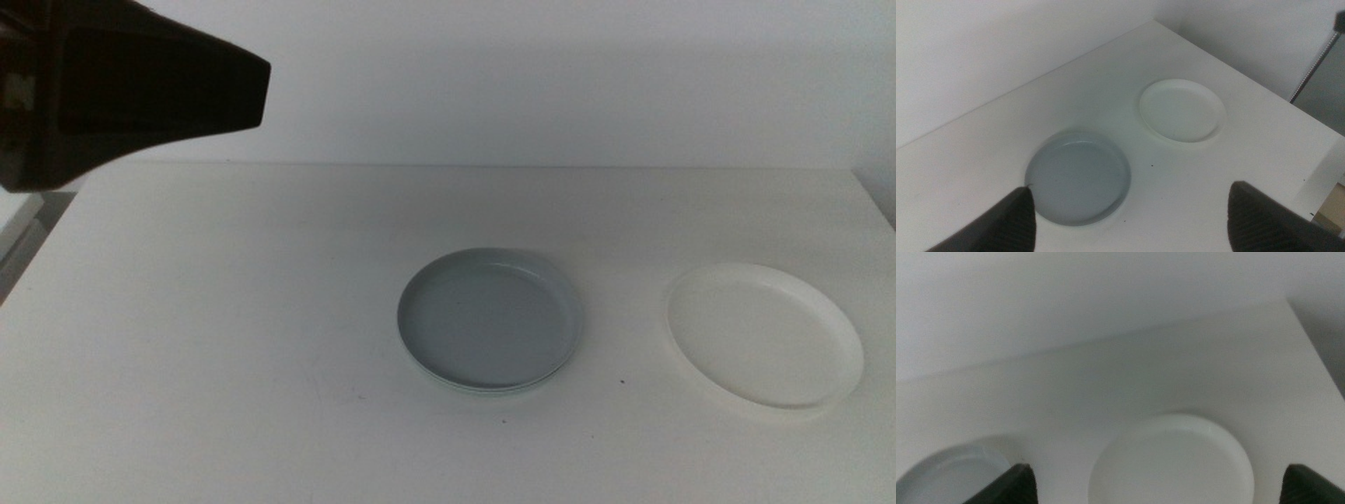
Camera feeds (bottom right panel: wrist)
Quick one: depth of the white bowl seen at x=1172, y=481? Reply in plain English.
That's 45.3 cm.
Which of the spot at pixel x=947, y=454 and the spot at pixel x=1153, y=486 is at the front, depth-wise? Reply in plain English.
the spot at pixel x=1153, y=486
distance camera the spot at pixel x=1027, y=472
Reply in plain English.
It's 11.0 cm away.
Depth to the spot at pixel x=1089, y=291, please. Reply in plain English.
Its depth is about 61.3 cm.
how far away is the spot at pixel x=1145, y=307 from the camera in this shot
Reply in plain English.
The depth is 63.9 cm.
Checking: how far is the spot at pixel x=1036, y=382 from my camera right now? Reply in plain English.
Estimated at 62.8 cm.
